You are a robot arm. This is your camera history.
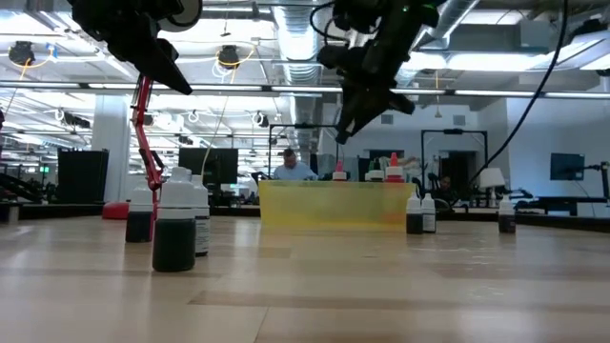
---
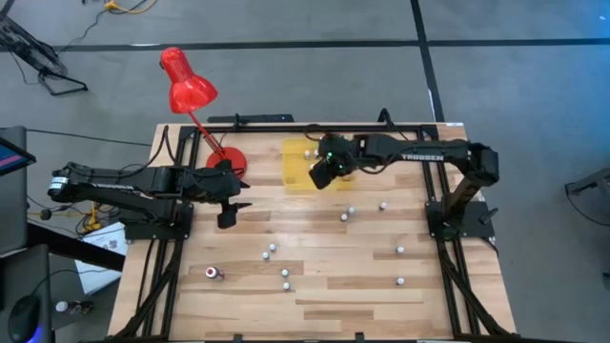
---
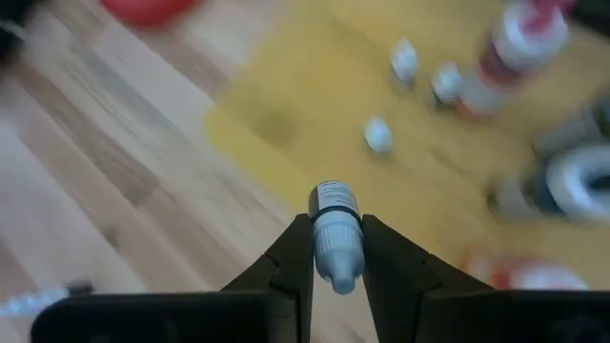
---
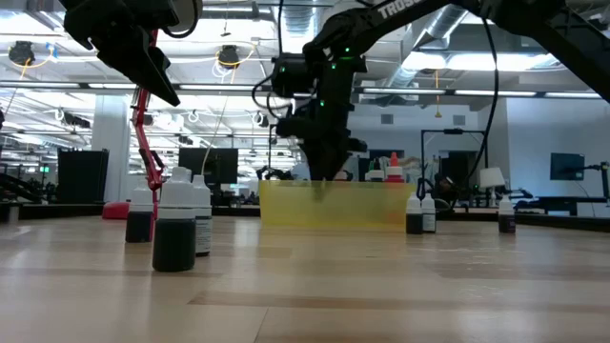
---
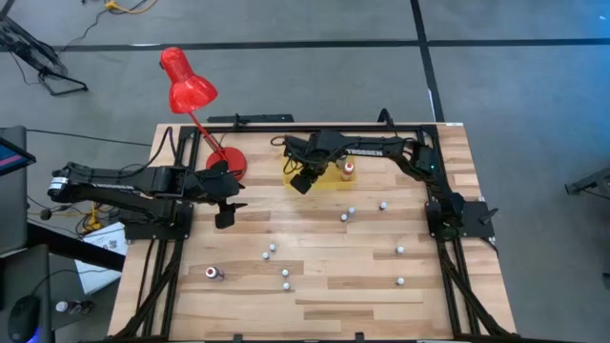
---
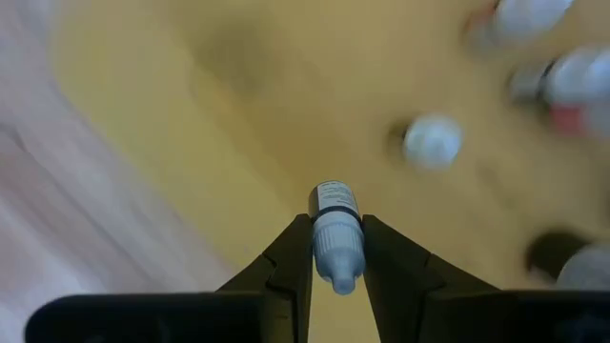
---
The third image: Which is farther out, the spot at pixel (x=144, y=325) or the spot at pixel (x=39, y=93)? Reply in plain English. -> Looks like the spot at pixel (x=39, y=93).
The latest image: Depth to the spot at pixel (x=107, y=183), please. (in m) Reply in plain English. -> 0.162 m, roughly.
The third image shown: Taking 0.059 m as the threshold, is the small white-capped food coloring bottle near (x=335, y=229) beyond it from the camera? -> Yep.
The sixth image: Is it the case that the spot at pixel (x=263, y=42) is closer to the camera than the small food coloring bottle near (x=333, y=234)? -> Nope.
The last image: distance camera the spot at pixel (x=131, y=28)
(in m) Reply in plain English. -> Its depth is about 0.147 m.
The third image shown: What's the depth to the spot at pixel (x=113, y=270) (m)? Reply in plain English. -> Somewhere near 0.296 m.
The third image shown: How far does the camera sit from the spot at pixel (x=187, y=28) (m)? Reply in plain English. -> Approximately 0.322 m.
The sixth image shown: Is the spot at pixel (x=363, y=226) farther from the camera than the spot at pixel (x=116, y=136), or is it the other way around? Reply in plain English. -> That's the spot at pixel (x=116, y=136).
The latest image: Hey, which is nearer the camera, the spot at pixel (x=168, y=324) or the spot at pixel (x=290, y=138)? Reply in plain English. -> Should be the spot at pixel (x=168, y=324).
